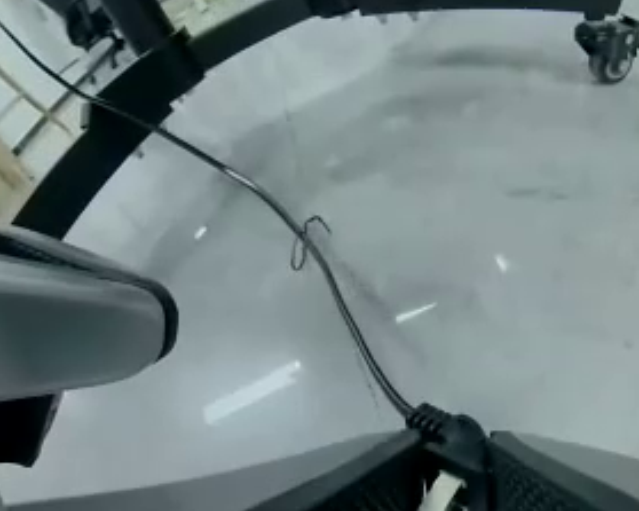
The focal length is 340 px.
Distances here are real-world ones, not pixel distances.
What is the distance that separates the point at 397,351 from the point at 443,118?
8.19 inches

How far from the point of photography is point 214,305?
0.907ft

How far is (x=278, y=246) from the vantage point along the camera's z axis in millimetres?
277

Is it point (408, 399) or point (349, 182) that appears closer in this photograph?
point (408, 399)

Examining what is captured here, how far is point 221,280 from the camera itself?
288 millimetres

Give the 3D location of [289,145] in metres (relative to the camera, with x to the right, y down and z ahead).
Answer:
(-0.033, -0.111, 0.364)

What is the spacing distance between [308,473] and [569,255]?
0.17 meters

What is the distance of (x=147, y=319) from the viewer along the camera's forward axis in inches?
4.01

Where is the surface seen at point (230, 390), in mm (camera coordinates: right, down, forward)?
(-60, 84, 225)

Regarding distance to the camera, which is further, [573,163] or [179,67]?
[179,67]

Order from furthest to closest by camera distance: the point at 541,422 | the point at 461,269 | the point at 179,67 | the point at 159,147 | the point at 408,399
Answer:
the point at 159,147
the point at 179,67
the point at 461,269
the point at 408,399
the point at 541,422

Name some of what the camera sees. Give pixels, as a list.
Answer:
- thin black cable [337,299]

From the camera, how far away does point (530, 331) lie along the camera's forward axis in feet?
0.48

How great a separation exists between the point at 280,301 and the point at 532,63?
322 mm

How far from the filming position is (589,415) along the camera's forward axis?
111 mm

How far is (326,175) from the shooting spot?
0.989 ft

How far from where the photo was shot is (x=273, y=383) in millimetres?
210

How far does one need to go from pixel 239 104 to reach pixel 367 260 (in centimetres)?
39.3
